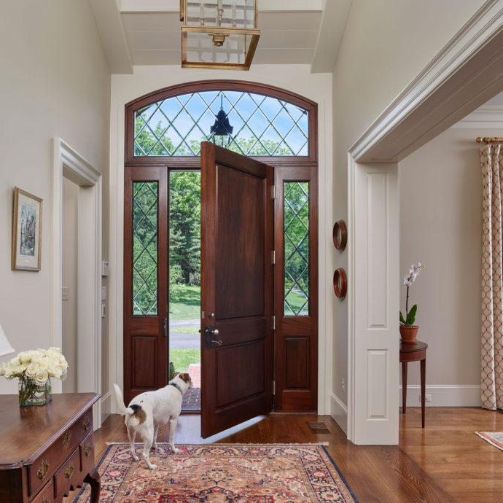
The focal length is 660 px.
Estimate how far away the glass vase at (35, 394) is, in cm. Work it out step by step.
Endpoints: (18, 392), (52, 392)
Real span ≈ 14.1 cm
Span in the image = 52 - 18 = 34 px
Distance from the camera = focal length × real span / span in the image = 660 × 14.1 / 34 = 273.7 cm
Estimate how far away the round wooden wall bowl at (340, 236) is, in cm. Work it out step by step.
Endpoints: (340, 220), (340, 252)
Real span ≈ 27.4 cm
Span in the image = 252 - 220 = 32 px
Distance from the camera = focal length × real span / span in the image = 660 × 27.4 / 32 = 565.1 cm
